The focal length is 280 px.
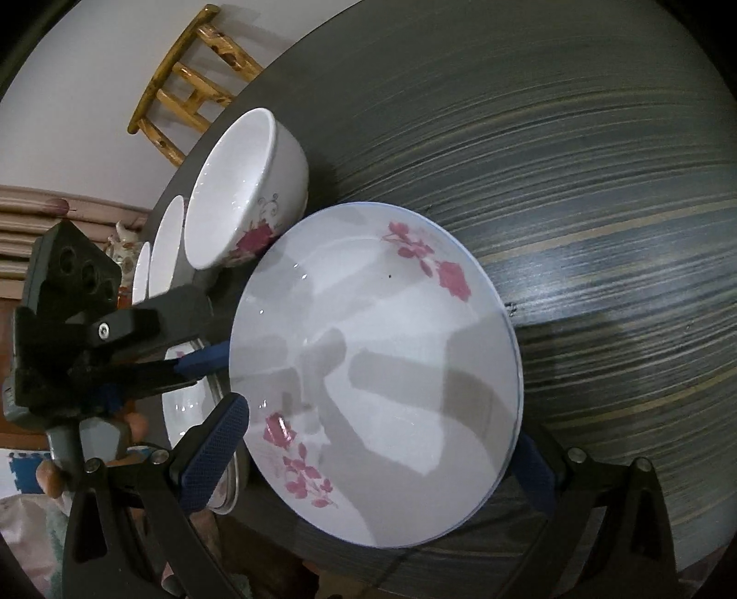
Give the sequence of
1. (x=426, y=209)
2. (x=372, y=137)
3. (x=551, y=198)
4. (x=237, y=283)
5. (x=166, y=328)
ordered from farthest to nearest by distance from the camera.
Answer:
1. (x=237, y=283)
2. (x=372, y=137)
3. (x=426, y=209)
4. (x=551, y=198)
5. (x=166, y=328)

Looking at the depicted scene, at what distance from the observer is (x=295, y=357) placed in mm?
169

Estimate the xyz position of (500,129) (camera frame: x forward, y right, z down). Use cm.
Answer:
(11.6, 7.2, -9.9)

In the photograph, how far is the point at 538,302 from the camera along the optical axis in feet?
0.351

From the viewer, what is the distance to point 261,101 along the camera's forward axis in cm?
26.9

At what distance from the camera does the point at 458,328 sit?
107 mm

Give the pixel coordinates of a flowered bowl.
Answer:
(249, 189)

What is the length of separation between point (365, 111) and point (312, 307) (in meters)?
0.147

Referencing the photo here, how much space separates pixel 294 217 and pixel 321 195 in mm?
38

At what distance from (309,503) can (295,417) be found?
0.056 metres

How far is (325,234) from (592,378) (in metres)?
0.143

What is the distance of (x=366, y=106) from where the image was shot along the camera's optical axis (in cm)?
16.9

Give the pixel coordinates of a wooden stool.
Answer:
(194, 79)

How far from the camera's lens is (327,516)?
0.131 m

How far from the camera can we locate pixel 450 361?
11.1 centimetres

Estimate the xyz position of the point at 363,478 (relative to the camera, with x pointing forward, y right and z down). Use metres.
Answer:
(0.135, -0.001, 0.089)

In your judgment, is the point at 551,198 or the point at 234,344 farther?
the point at 234,344

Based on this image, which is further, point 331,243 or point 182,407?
point 182,407

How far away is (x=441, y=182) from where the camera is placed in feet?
0.445

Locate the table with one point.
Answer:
(599, 184)
